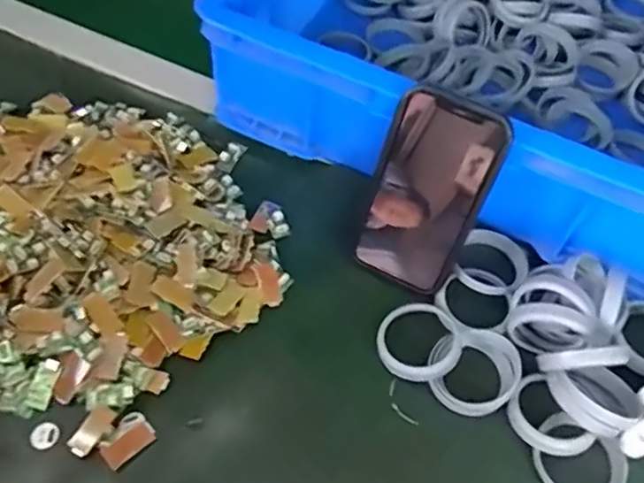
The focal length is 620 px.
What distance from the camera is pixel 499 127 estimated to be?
15.94 inches

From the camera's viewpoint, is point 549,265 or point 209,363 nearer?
point 209,363

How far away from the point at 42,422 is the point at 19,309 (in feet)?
0.27

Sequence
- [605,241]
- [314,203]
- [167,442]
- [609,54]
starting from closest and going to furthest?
1. [167,442]
2. [605,241]
3. [314,203]
4. [609,54]

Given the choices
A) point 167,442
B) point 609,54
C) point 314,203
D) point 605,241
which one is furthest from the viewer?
point 609,54

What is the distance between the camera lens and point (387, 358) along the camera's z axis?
17.43 inches

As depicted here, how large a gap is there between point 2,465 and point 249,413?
0.16m

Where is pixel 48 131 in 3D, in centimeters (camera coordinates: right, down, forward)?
(-24.0, -9.7, 54.6)

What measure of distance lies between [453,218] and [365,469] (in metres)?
0.18

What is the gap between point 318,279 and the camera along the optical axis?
482mm

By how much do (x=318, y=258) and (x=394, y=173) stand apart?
0.318ft

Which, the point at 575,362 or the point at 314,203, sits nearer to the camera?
the point at 575,362

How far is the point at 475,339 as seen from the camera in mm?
453

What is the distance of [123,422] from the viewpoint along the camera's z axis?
41.0cm

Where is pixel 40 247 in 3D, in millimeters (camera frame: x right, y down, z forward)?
(-203, 4, 450)

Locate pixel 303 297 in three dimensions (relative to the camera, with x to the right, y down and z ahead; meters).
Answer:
(-0.014, 0.042, 0.470)

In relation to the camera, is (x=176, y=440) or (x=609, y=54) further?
(x=609, y=54)

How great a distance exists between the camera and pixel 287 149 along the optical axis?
0.55m

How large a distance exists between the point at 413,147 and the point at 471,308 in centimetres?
13.9

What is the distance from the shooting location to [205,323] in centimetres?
44.4

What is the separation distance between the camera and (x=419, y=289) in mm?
478

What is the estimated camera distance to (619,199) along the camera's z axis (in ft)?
1.39

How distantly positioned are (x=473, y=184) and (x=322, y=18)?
0.35 m
